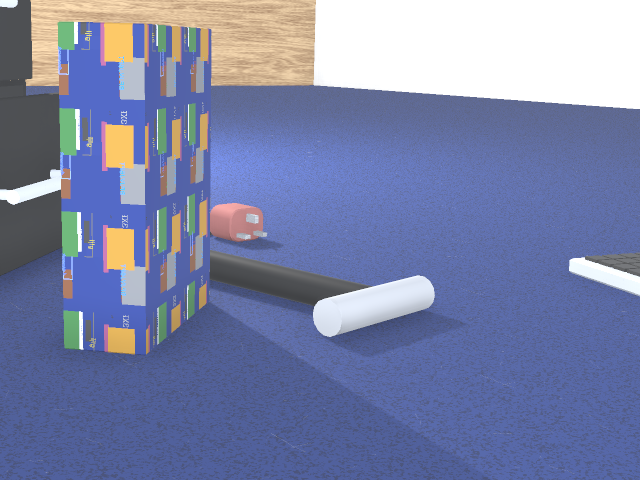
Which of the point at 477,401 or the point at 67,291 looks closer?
the point at 477,401

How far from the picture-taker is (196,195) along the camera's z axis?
2.418 feet

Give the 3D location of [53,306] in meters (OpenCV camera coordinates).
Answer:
(-0.201, 0.050, 0.762)

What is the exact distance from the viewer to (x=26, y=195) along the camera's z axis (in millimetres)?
782

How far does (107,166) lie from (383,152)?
1.36 metres

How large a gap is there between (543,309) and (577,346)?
0.327 ft

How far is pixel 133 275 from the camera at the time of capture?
2.099 feet

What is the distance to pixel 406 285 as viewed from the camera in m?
0.76

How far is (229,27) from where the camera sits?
486.0 centimetres

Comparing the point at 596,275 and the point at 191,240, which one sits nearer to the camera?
the point at 191,240

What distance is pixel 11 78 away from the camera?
3.185 feet

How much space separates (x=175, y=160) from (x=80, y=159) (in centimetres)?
7.4

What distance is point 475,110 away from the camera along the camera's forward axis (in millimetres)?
3431

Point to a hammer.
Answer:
[316, 287]

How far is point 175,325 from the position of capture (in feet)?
2.32

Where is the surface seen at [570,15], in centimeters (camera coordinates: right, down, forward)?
(99.6, -89.3, 400.9)

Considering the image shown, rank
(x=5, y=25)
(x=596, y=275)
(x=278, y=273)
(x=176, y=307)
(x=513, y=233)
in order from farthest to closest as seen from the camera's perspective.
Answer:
(x=513, y=233)
(x=5, y=25)
(x=596, y=275)
(x=278, y=273)
(x=176, y=307)

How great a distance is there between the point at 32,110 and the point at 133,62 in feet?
0.93
